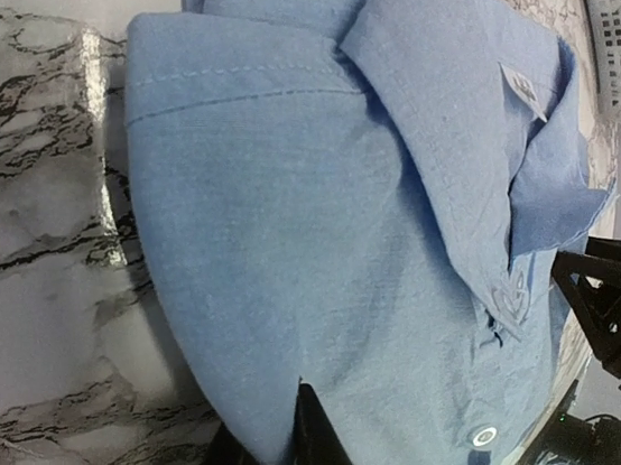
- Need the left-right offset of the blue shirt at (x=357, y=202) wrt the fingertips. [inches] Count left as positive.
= -0.8
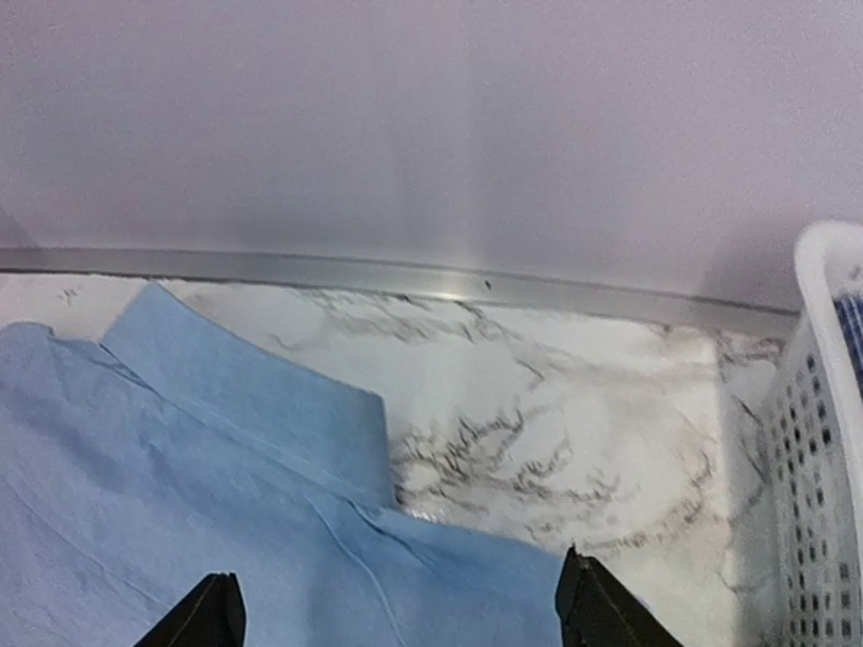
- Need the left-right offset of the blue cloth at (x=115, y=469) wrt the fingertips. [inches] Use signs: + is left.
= 5.6
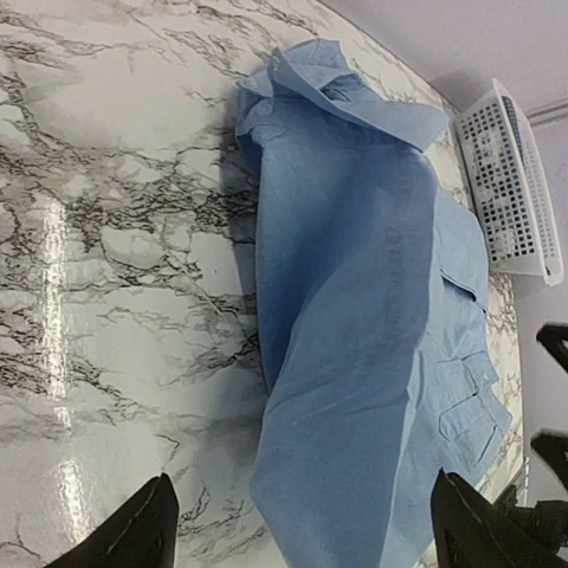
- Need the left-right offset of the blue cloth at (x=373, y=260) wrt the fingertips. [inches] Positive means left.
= -1.4
